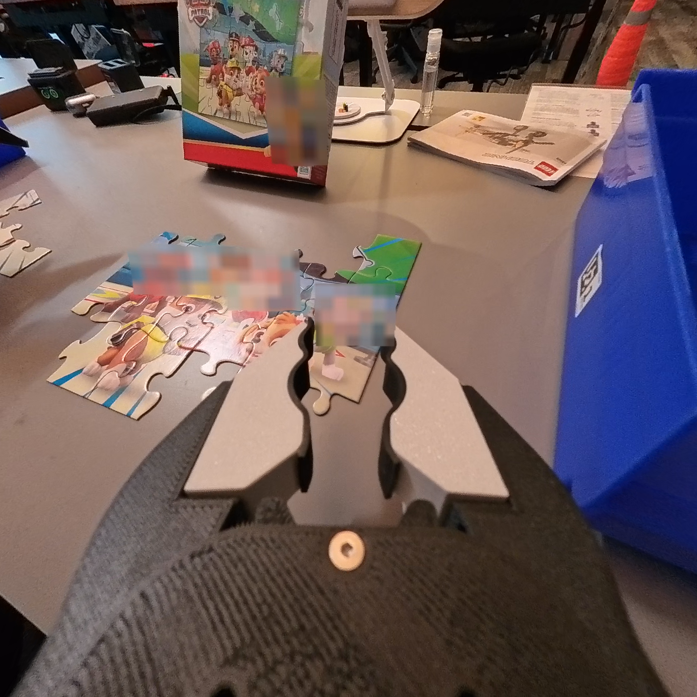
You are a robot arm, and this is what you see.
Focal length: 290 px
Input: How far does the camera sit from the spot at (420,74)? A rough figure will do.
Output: 106 inches.
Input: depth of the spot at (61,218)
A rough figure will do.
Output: 14 inches.
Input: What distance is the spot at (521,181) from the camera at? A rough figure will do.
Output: 13 inches.
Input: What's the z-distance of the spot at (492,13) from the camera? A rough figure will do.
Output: 50 inches.
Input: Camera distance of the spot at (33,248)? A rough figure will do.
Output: 12 inches.
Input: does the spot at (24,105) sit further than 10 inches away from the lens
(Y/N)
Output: Y.
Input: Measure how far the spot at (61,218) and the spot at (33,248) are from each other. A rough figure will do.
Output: 2 inches.
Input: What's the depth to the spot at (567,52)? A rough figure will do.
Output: 110 inches.
